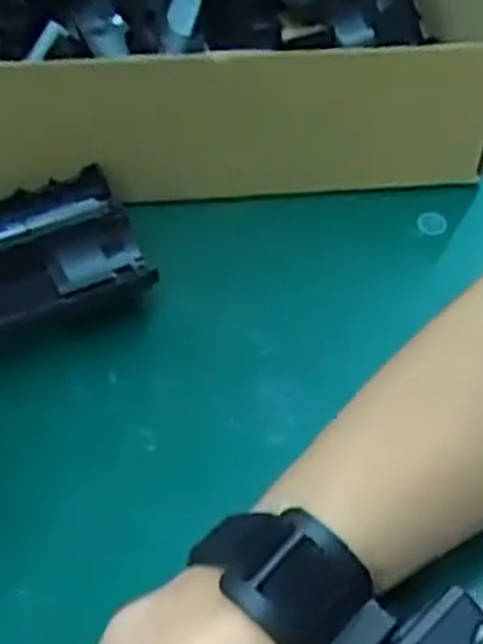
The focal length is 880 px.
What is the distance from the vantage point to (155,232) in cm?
39.7

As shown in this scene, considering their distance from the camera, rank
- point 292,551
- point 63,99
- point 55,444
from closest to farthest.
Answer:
1. point 292,551
2. point 55,444
3. point 63,99

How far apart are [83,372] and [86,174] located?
88 millimetres

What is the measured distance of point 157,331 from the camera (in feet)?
1.210

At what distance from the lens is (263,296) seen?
15.10 inches

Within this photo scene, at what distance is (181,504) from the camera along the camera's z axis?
327 mm

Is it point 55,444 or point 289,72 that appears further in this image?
point 289,72

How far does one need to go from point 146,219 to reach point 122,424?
0.100m

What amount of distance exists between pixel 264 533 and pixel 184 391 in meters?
0.114

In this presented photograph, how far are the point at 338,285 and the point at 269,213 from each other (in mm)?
50

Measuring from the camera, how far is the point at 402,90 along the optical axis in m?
0.411

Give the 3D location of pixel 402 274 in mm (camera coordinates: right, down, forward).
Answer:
(72, -20, 401)

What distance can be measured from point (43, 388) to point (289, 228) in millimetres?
132

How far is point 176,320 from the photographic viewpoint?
1.222 feet

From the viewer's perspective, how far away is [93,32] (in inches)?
16.67

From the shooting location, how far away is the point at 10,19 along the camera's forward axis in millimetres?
431

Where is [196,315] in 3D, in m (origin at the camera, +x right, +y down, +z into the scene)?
(-0.018, -0.001, 0.374)

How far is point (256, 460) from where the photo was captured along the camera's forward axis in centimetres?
34.0

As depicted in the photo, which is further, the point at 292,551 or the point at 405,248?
the point at 405,248

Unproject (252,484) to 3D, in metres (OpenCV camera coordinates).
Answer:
(0.004, 0.062, 0.333)

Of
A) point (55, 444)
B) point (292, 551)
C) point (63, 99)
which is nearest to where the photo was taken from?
point (292, 551)

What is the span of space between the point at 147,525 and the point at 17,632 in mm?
58
